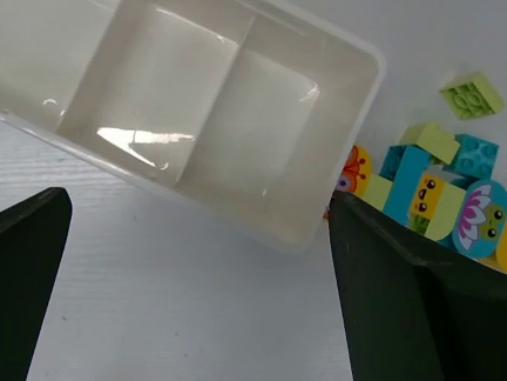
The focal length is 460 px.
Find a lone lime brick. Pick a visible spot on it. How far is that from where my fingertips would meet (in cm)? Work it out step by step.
Where the fingertips would meet: pixel (191, 200), depth: about 14.9 cm
Lone lime brick: pixel (474, 93), depth: about 35.8 cm
Ahead = object depth - fingertip depth = 35.8 - 14.9 = 20.9 cm
Right of the fingertips: about 21.3 cm
Down from the fingertips: about -6.0 cm
Total distance = sqrt(ahead^2 + right^2 + down^2) = sqrt(20.9^2 + 21.3^2 + (-6.0)^2) = 30.4 cm
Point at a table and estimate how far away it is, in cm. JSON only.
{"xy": [188, 358], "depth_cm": 36.7}
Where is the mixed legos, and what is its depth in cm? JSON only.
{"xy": [445, 198], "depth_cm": 35.4}
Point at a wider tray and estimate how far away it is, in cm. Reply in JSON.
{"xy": [28, 21], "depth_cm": 36.9}
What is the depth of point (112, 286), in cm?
36.5
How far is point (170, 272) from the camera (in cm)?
36.9
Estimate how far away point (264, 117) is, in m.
0.378
